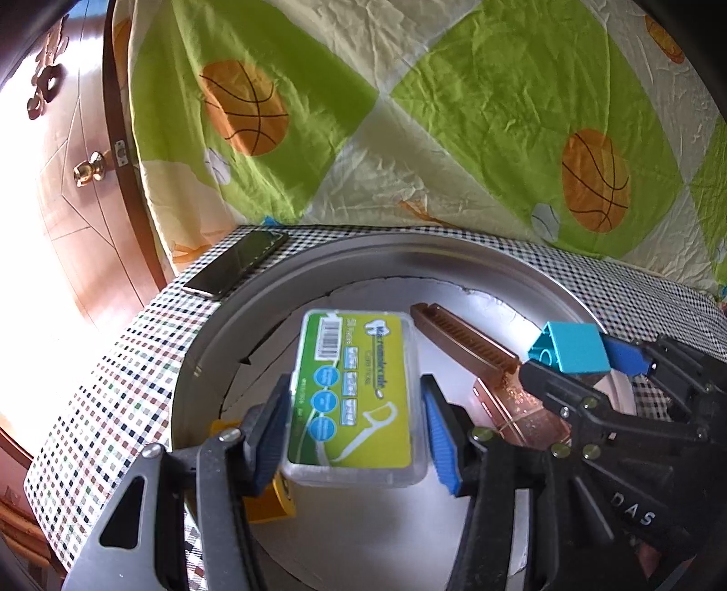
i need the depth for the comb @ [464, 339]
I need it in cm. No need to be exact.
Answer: 18 centimetres, roughly.
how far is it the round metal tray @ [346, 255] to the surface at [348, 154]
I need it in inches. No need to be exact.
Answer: Somewhere around 8 inches.
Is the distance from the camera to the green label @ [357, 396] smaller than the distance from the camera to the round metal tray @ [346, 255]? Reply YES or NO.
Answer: YES
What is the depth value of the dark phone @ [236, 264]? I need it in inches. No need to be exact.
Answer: Somewhere near 13 inches.
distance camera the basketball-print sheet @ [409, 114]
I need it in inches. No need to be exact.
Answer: About 11 inches.
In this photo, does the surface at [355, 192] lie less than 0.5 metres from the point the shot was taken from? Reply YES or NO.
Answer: YES
